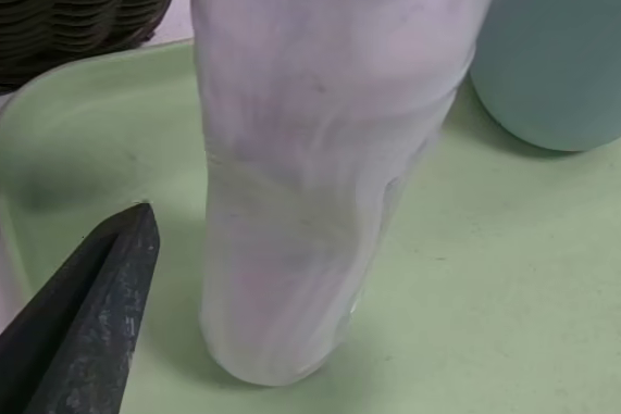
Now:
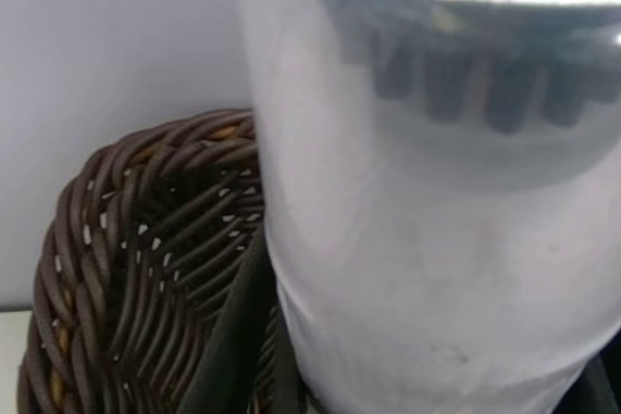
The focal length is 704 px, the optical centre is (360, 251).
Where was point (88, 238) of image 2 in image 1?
out of view
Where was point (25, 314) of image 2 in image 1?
out of view
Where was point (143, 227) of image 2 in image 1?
out of view
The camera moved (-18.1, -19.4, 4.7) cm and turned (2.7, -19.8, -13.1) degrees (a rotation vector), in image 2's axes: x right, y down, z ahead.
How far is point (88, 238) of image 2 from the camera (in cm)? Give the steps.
Same point in image 1: out of view, so can't triangulate
Estimated depth ~ 16.6 cm
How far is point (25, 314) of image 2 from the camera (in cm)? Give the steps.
Same point in image 1: out of view, so can't triangulate
Estimated depth ~ 27.2 cm
